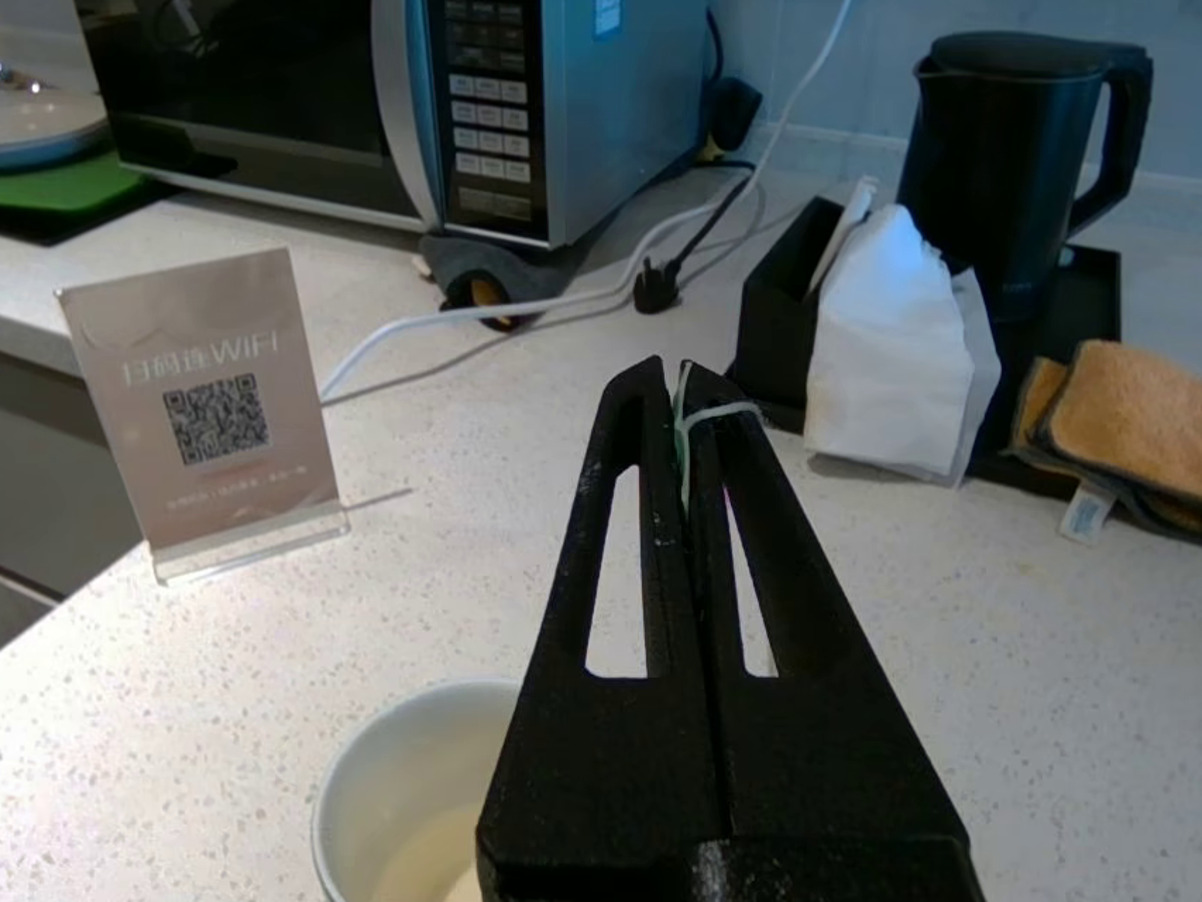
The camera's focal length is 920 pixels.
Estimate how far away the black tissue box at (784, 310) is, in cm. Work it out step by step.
Physical size ≈ 4.3 cm
Edge pixels: (742, 303), (816, 316)
Size in pixels = √((816 - 742)² + (316 - 303)²) = 75 px
Distance from the camera = focal length × physical size / size in pixels = 920 × 4.3 / 75 = 52.7 cm
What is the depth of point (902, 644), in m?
0.435
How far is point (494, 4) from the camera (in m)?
0.622
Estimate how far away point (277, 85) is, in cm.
74.1
